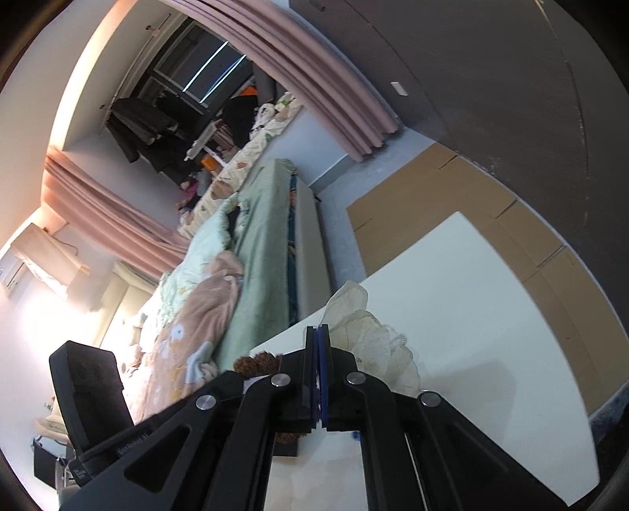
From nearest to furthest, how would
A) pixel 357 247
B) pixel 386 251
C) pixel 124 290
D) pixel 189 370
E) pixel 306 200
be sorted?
pixel 189 370 → pixel 386 251 → pixel 357 247 → pixel 306 200 → pixel 124 290

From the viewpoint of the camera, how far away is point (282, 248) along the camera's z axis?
0.846 meters

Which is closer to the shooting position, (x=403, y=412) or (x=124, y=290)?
(x=403, y=412)

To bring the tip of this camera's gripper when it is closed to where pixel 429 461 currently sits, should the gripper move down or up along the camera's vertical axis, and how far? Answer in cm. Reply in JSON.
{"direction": "down", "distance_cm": 1.7}

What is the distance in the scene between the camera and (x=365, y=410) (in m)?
0.063

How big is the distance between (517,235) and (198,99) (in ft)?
9.621

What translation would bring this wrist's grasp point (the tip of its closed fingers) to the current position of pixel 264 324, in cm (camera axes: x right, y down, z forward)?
(-12.0, 9.4, 43.2)

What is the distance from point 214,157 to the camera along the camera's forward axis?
1644mm

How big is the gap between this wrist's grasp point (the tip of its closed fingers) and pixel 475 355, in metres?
0.165

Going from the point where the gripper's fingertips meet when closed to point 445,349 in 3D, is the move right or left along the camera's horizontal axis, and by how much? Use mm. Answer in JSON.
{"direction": "right", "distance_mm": 131}

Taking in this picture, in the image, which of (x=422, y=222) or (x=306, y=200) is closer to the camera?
(x=422, y=222)

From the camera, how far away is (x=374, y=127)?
1364 millimetres

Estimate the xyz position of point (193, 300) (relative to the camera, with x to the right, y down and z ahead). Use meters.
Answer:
(-0.370, 0.095, 0.671)

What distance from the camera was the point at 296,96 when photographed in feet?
3.953

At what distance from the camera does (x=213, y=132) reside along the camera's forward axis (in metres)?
1.521

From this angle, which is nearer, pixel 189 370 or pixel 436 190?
pixel 189 370

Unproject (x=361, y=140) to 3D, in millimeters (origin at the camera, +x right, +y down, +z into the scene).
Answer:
(312, -844, 1410)

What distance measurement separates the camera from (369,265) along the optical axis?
102.5 centimetres

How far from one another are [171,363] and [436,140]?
1.554 meters

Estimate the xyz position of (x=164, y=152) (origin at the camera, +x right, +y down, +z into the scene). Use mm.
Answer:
(-1412, -1103, 1761)

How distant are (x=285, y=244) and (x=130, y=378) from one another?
1.542 m

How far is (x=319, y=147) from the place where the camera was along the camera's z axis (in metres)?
1.576

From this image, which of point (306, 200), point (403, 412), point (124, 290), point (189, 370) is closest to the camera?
point (403, 412)

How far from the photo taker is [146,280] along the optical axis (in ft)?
7.291

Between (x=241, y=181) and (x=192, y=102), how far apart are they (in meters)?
1.437

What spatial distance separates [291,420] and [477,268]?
0.246 metres

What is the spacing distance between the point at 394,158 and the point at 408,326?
1.362 meters
